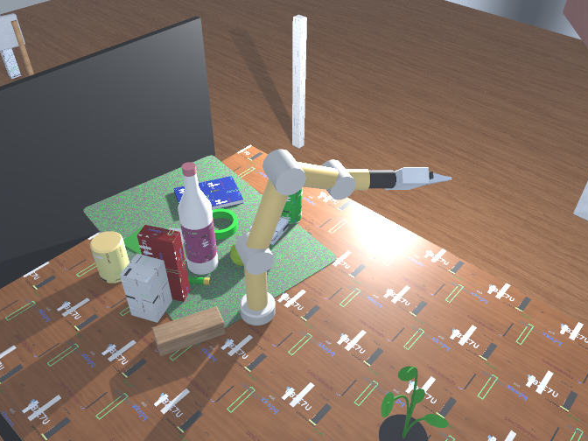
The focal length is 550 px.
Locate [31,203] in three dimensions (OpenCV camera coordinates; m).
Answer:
(-0.716, -0.047, 1.518)

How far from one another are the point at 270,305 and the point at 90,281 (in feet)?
1.495

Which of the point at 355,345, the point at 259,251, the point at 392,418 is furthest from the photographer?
the point at 355,345

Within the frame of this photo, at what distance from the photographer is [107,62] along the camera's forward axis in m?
1.494

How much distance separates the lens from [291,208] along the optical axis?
1.462 metres

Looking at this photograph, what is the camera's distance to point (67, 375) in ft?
3.772

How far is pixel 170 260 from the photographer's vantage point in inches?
47.57

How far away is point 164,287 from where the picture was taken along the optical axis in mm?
1244

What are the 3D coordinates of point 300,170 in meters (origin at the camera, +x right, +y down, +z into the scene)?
(0.012, -0.092, 1.009)

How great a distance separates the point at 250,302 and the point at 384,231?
45.9cm

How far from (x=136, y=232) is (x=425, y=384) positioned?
828 millimetres

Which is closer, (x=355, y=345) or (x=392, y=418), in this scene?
(x=392, y=418)

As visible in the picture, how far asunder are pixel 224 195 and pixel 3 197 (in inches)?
22.46

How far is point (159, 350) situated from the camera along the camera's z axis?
1168 millimetres

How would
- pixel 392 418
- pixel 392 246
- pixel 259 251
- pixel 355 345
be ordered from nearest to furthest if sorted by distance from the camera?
pixel 392 418
pixel 259 251
pixel 355 345
pixel 392 246

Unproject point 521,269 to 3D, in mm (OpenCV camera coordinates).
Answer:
(1122, 243, 2681)

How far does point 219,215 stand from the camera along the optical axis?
151.5 centimetres

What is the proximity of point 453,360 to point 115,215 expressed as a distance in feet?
3.138

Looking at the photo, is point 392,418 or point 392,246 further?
point 392,246

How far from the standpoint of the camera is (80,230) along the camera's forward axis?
1.688 metres

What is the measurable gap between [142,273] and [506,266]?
2052mm

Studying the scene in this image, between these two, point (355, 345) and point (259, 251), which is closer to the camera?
point (259, 251)

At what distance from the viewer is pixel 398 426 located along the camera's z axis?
0.984m
